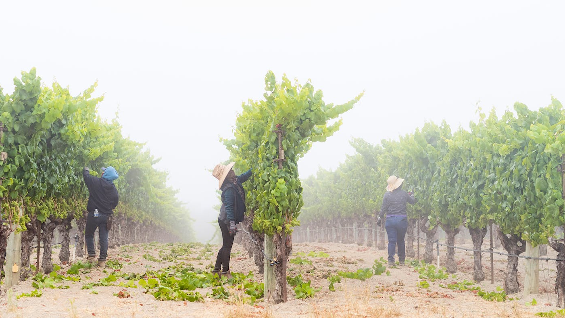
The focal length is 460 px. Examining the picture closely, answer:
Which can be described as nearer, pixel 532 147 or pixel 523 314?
pixel 523 314

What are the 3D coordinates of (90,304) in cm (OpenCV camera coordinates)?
(-303, 229, 713)

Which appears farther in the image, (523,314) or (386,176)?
(386,176)

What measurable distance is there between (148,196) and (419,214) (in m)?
14.2

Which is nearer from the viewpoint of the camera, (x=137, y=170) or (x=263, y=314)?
(x=263, y=314)

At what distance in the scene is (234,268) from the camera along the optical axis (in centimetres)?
1289

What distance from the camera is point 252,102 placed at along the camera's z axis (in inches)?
391

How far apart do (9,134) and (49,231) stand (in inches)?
162

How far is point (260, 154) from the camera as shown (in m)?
8.31

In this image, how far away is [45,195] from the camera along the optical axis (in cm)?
974

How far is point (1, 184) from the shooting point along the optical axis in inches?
301

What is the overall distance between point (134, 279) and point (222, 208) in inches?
94.2

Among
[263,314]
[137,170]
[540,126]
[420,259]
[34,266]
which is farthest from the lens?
[137,170]

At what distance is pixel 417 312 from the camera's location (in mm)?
7391

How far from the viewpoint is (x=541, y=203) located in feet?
28.7

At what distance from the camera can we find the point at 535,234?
8.77 m

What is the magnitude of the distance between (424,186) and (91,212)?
401 inches

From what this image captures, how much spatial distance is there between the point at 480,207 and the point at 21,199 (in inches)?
418

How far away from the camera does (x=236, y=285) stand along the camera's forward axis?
940 cm

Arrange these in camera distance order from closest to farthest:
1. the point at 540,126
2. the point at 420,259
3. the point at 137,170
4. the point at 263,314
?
the point at 263,314
the point at 540,126
the point at 420,259
the point at 137,170

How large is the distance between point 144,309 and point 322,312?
2729mm

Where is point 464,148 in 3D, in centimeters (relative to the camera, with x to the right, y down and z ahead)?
(508, -29, 1280)

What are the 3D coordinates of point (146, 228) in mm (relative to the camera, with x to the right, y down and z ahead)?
(-11769, 6022, 39187)
